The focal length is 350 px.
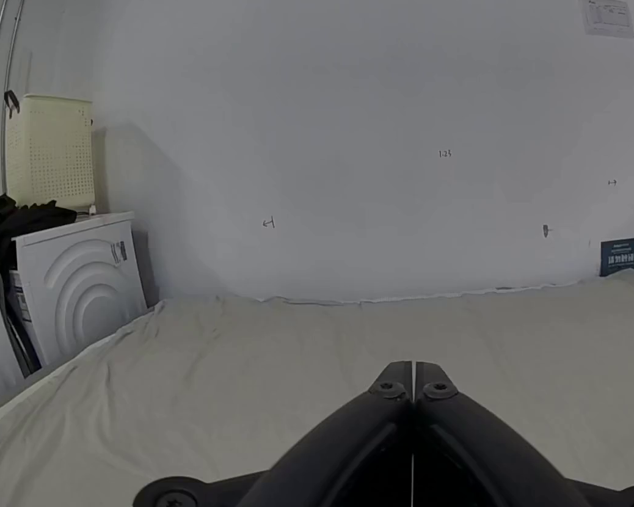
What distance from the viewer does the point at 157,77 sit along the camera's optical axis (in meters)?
1.328

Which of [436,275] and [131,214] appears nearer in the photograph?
[436,275]

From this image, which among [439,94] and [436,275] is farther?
[436,275]

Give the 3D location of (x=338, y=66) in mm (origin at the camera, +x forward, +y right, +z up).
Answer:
(1087, 46, 639)

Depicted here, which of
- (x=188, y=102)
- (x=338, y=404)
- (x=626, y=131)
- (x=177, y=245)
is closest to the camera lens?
(x=338, y=404)

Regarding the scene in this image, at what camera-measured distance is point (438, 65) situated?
984 millimetres

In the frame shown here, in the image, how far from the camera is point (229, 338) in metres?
0.933

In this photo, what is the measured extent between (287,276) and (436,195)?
616 millimetres

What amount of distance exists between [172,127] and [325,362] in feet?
3.738

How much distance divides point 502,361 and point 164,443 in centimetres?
66.2

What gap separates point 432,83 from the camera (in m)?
1.006

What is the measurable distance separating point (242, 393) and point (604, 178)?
1.269m

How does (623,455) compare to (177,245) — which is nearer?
(623,455)

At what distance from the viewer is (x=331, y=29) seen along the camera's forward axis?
1063 mm

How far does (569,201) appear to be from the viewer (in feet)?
3.110

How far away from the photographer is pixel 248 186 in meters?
1.288

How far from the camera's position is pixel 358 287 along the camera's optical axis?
124.1 cm

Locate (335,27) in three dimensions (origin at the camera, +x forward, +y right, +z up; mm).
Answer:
(1058, 20, 787)

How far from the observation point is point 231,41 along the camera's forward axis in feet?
3.891

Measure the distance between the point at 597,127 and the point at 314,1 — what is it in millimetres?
1128

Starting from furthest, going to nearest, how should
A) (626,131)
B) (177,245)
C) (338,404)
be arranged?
(177,245), (626,131), (338,404)

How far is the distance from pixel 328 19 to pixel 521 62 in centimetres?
70.5

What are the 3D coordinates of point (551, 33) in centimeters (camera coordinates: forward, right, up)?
(82.6, 76.2, 75.7)
